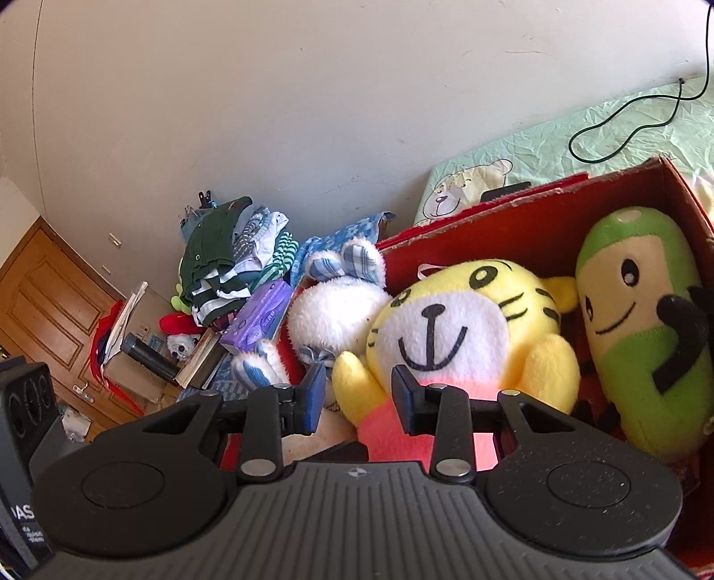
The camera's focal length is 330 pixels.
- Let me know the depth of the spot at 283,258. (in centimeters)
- Around 70.6 cm
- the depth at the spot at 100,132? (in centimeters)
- Around 74.5 cm
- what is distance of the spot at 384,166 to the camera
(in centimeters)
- Around 63.0 cm
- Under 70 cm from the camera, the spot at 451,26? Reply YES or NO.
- YES
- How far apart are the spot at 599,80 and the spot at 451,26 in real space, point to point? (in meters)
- Around 0.249 m
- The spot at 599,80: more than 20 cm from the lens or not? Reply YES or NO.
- YES
